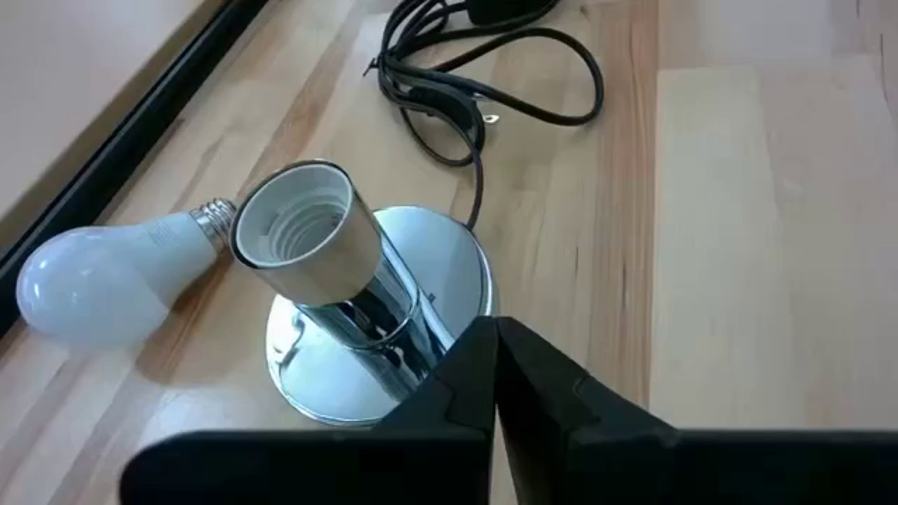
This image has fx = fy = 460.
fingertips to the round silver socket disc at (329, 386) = Left by 6 centimetres; down by 5 centimetres; forward by 6 centimetres
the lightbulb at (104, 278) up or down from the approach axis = Down
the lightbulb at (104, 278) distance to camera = 20 centimetres
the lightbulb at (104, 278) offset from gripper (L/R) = Left by 16 centimetres
